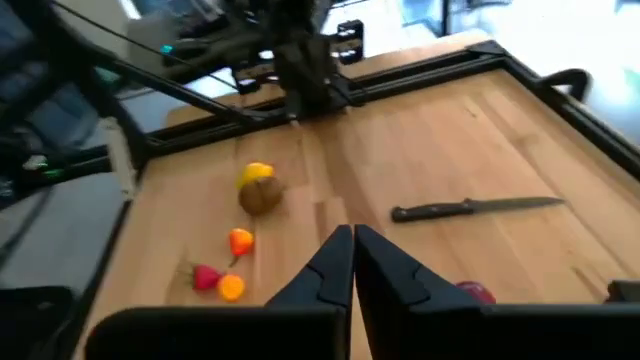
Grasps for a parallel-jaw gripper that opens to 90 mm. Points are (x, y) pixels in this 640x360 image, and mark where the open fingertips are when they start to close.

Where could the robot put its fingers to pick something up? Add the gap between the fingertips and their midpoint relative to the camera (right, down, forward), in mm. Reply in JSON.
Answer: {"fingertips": [[220, 306], [251, 276]], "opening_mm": 50, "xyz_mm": [-113, 138, 401]}

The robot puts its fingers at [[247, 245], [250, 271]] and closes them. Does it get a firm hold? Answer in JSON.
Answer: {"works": false, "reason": "finger_hits_object"}

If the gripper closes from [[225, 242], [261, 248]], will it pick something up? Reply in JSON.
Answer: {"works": true}

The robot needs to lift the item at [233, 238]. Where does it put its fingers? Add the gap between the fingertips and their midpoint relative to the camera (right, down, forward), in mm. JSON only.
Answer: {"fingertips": [[226, 258], [259, 234]], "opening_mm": 54, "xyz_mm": [-115, 90, 447]}

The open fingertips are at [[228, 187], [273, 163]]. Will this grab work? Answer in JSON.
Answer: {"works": false, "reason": "slips"}

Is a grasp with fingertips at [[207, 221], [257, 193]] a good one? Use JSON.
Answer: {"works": false, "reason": "finger_hits_object"}

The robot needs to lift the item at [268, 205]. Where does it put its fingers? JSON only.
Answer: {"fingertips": [[236, 206], [284, 181]]}

